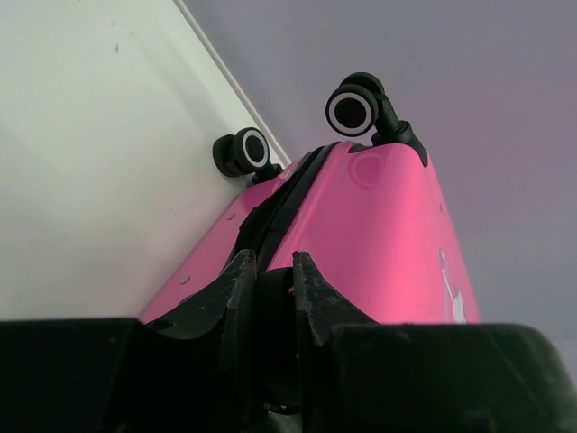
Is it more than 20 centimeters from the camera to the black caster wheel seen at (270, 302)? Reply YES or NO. NO
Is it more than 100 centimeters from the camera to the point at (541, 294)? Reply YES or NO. NO
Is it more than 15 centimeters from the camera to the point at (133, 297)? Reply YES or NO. YES
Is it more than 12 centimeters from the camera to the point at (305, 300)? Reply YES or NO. NO
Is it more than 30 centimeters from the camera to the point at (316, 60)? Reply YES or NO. YES
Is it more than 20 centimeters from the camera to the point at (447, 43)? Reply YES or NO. YES
